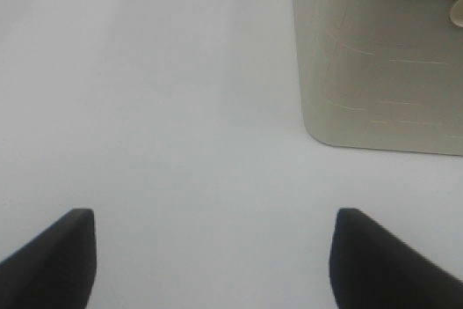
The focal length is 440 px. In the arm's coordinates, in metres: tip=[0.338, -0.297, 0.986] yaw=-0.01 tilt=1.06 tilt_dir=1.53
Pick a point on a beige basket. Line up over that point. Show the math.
Beige basket: at (398, 62)
Spot straight below the gripper: below the image
Error right in the image ~ 0.150 m
Error up in the image ~ 0.198 m
Image right, in the arm's axes = (cos(yaw), sin(yaw)) = (cos(-0.01), sin(-0.01)) = (1.000, -0.010)
Image up, in the arm's axes = (-sin(yaw), cos(yaw)) = (0.010, 1.000)
Move = error right * image right + error up * image up = 0.150 * (1.000, -0.010) + 0.198 * (0.010, 1.000) = (0.152, 0.197) m
Target = tip + move = (0.338, -0.297) + (0.152, 0.197) = (0.490, -0.100) m
Distance to move = sqrt(0.152**2 + 0.197**2) = 0.249 m
Lined up before moving (within 0.02 m)? 0.249 >= 0.02, so no
